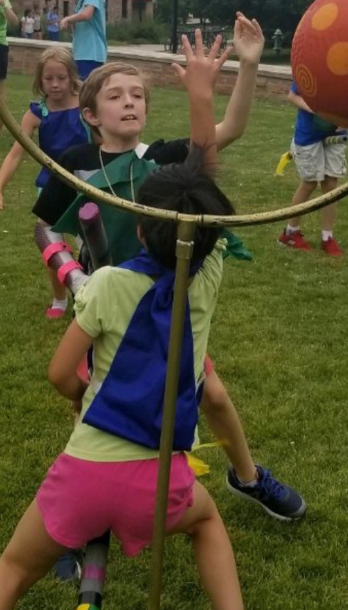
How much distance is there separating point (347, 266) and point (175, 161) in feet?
13.6

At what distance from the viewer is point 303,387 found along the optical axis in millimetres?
4521

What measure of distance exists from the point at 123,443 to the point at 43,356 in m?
2.73

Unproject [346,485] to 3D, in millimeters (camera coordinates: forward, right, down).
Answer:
(3559, 713, 744)

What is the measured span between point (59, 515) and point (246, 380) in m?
2.53

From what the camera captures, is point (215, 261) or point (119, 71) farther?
point (119, 71)

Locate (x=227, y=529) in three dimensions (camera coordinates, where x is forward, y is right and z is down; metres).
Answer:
(3.26, 0.20, 0.84)

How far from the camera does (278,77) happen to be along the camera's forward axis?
15.2 meters

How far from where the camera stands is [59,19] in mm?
32043

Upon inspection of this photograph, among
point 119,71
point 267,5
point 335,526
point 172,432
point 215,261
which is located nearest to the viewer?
point 172,432

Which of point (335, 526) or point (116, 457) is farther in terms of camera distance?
point (335, 526)

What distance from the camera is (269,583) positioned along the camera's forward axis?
2.94 metres

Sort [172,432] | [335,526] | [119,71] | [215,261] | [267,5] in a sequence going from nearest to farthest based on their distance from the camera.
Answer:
[172,432], [215,261], [119,71], [335,526], [267,5]

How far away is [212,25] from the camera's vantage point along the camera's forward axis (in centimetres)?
570

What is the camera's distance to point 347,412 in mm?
4235

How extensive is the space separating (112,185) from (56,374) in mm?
814

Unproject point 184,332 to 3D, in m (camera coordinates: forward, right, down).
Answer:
(2.09, 0.03, 0.07)

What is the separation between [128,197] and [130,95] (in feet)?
1.07

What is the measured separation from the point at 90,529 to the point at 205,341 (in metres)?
0.56

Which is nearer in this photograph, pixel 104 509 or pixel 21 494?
pixel 104 509

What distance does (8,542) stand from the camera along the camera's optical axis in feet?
9.53

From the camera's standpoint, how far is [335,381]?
15.1 ft

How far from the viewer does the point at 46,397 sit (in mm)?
4275
